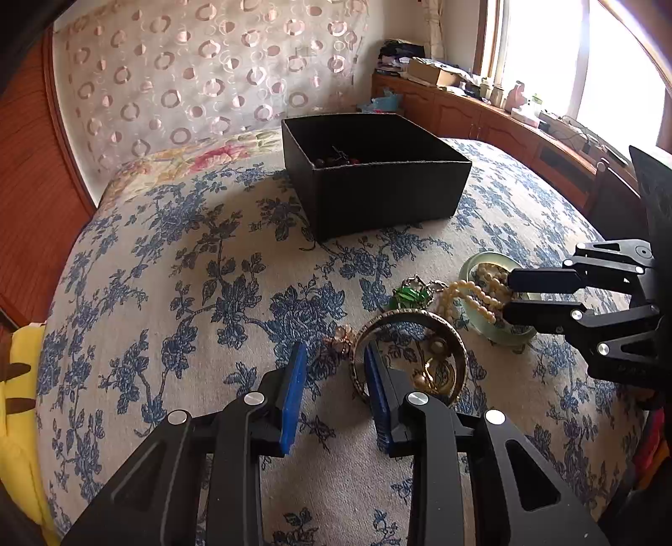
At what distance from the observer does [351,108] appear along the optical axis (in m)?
1.80

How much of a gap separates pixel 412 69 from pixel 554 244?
1.90 meters

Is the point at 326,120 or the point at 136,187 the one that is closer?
the point at 326,120

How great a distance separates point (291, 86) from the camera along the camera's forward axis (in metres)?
1.51

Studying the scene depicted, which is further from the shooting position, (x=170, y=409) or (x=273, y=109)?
(x=273, y=109)

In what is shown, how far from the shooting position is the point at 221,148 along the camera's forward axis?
0.98 meters

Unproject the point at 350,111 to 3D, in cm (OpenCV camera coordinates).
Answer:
(12.9, -147.3, 181.7)

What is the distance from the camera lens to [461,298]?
0.14 m

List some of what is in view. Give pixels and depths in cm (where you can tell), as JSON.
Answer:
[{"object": "metal bangle", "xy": [410, 336]}, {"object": "blue-floral bedspread", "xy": [202, 269], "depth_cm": 16.5}]

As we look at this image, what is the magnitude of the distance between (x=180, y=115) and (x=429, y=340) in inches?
81.59

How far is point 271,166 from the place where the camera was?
0.26 metres

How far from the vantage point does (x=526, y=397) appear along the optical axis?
4.37 inches

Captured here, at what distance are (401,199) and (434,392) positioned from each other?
131 mm

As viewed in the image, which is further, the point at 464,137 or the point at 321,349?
the point at 464,137

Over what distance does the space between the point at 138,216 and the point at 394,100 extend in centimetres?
192.0

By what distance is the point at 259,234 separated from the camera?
18.9cm

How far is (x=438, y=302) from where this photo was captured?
0.15 metres

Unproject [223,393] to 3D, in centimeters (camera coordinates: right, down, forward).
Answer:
(-5.7, 5.5, 11.5)
